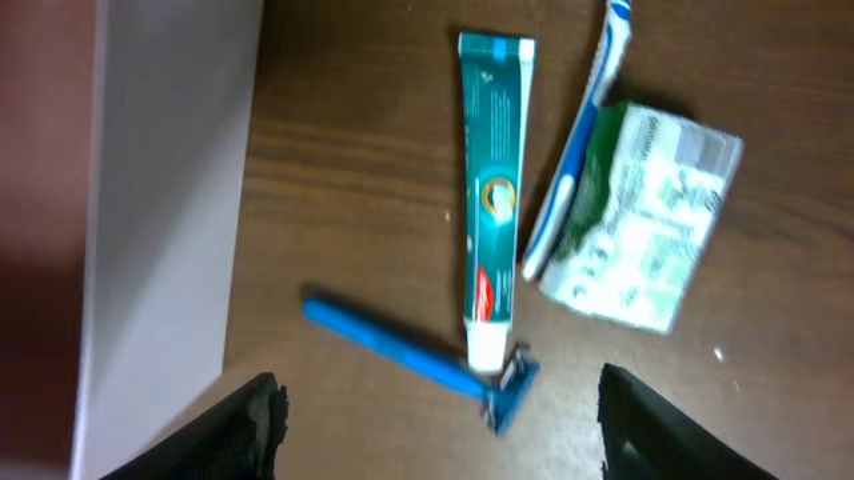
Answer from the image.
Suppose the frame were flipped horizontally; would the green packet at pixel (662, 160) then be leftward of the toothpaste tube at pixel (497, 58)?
yes
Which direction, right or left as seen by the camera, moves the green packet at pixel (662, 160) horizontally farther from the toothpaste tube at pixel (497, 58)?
right
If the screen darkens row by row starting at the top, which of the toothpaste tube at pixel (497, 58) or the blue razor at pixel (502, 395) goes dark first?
the toothpaste tube
